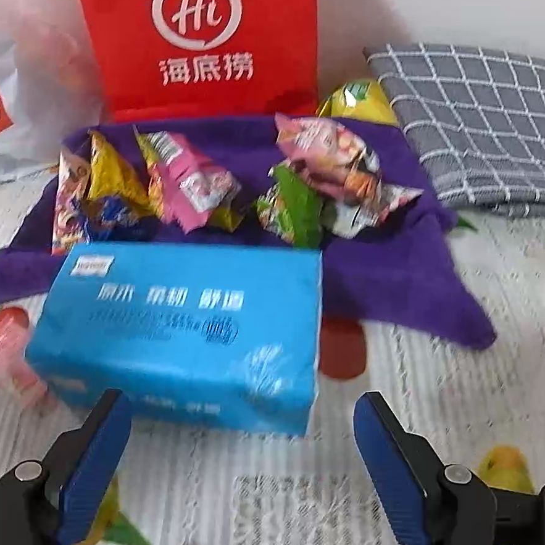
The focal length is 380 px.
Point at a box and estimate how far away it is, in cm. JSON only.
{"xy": [208, 336], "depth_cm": 17.5}
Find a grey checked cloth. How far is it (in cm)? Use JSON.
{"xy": [503, 129], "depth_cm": 31.9}
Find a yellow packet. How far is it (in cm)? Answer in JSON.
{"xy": [362, 99], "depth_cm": 35.2}
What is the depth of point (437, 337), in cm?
22.9
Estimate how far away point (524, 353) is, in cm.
21.3
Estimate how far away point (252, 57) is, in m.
0.315
